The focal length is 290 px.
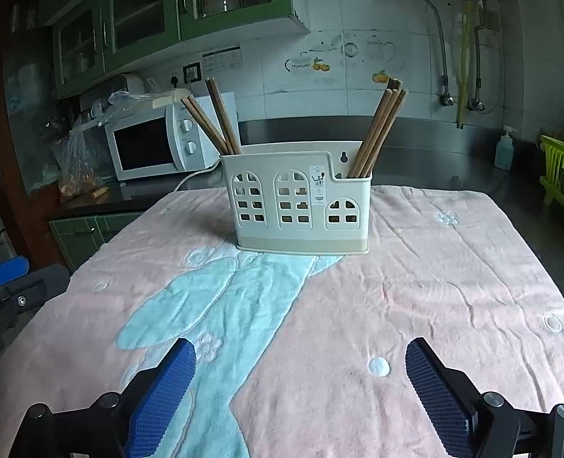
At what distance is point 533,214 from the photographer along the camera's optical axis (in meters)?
0.47

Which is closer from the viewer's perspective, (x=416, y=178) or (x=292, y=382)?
(x=292, y=382)

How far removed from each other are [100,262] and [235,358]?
35.4 cm

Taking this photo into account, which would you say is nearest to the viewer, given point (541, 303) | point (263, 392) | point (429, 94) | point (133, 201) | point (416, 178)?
point (263, 392)

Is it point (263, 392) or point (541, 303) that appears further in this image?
point (541, 303)

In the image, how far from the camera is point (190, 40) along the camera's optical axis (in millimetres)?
779

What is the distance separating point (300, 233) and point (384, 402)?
24.1cm

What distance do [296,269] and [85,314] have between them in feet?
1.00

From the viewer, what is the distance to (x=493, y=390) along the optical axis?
0.560 ft

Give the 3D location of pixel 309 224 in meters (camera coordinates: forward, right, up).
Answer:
(0.375, 0.036, 0.007)

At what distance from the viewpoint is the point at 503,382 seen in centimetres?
17.4

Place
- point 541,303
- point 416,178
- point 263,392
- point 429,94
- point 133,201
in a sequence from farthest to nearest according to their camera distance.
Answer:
point 429,94 > point 133,201 > point 416,178 > point 541,303 > point 263,392

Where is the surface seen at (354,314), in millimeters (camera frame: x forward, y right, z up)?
(284, 76, -89)

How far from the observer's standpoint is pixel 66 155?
0.99 meters

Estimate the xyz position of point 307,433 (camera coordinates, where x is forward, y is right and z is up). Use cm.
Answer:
(17.8, 1.8, -15.4)

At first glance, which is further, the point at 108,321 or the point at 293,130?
the point at 293,130

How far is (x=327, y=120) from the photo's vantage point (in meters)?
1.07

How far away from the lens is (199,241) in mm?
465

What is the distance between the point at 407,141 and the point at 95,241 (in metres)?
1.26

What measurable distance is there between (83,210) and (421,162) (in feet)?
3.92

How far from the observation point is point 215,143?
0.36 metres

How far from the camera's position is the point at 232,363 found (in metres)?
0.25

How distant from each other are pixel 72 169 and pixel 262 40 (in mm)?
947
